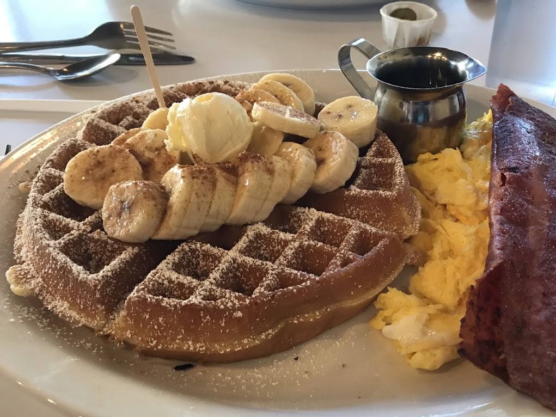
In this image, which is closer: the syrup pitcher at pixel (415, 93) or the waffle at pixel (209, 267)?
the waffle
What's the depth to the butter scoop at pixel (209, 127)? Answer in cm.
roughly 28.1 centimetres
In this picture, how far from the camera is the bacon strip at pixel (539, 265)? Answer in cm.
roughly 26.3 centimetres
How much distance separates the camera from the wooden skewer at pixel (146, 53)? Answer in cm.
roughly 30.7 centimetres
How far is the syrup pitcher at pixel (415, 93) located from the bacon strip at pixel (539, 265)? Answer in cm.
roughly 12.2 centimetres
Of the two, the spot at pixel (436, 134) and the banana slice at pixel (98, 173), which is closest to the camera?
the banana slice at pixel (98, 173)
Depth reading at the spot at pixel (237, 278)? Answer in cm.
roughly 27.5 centimetres
